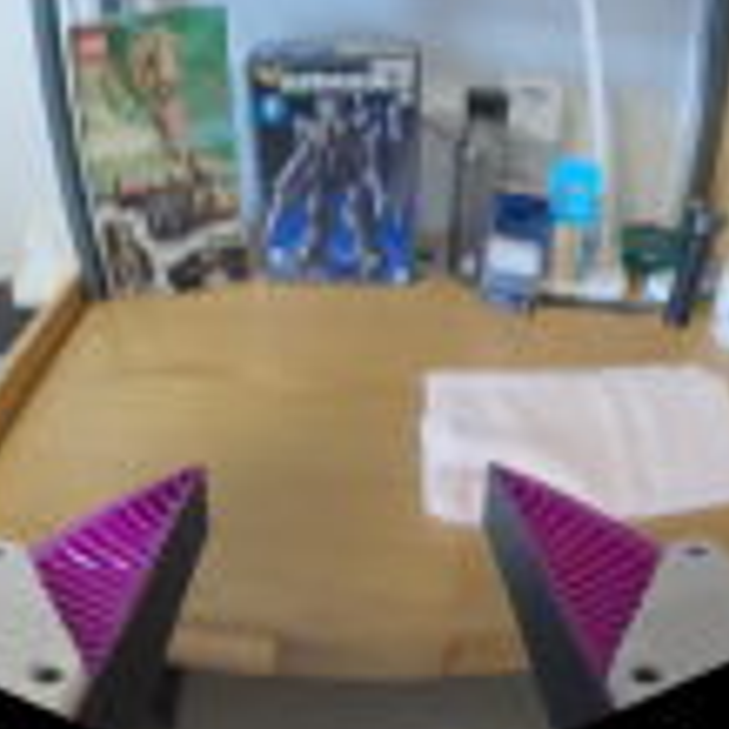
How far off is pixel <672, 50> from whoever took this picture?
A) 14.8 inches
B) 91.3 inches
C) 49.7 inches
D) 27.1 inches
D) 27.1 inches
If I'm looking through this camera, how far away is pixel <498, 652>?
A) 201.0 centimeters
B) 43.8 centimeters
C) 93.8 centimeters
B) 43.8 centimeters
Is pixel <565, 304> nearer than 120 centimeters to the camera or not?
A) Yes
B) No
A) Yes
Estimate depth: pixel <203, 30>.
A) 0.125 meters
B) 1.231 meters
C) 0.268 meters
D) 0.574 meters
D) 0.574 meters
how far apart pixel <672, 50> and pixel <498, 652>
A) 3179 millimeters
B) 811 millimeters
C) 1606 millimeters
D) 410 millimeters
B) 811 millimeters
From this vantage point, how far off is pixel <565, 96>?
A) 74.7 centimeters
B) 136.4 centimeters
A) 74.7 centimeters
